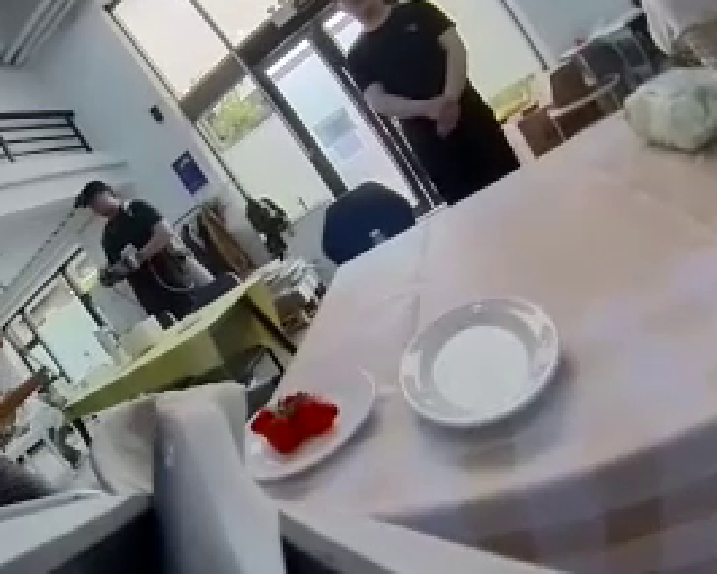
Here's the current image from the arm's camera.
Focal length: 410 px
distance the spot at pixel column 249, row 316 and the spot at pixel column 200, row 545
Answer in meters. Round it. Best guess: 1.88 m.
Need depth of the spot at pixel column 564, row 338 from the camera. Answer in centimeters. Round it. 31 cm, roughly.
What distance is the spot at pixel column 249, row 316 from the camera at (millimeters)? 1883 mm from the camera.
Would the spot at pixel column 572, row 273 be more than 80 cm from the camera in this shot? No
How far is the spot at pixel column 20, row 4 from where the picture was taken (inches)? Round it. Maybe 126 in.
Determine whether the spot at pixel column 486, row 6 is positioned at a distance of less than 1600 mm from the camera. No
